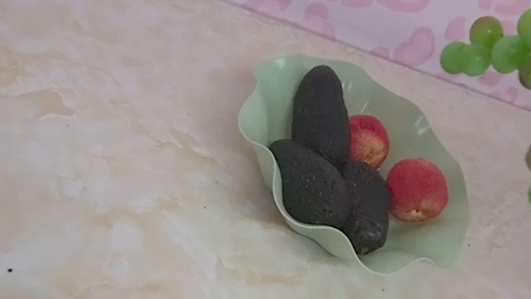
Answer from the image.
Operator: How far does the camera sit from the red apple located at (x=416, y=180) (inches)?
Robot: It's 17.5 inches away.
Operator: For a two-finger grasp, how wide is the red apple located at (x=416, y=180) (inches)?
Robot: Somewhere near 2.0 inches.
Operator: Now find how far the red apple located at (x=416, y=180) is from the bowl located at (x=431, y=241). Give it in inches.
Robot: roughly 2.0 inches
